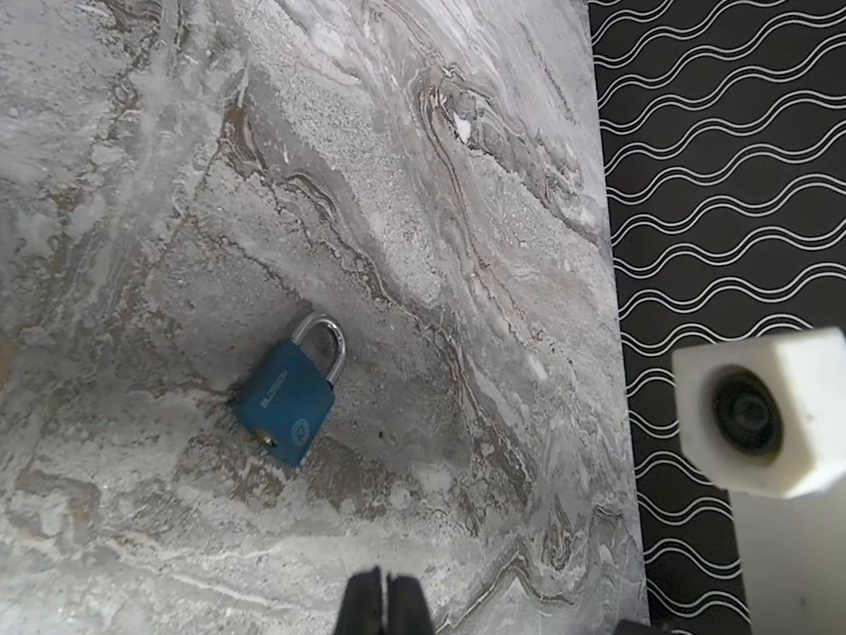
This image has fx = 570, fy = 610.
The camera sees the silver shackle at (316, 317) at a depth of 0.26 m.
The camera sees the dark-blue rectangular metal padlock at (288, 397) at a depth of 0.23 m.
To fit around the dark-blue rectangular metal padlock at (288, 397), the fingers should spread 0.04 m.
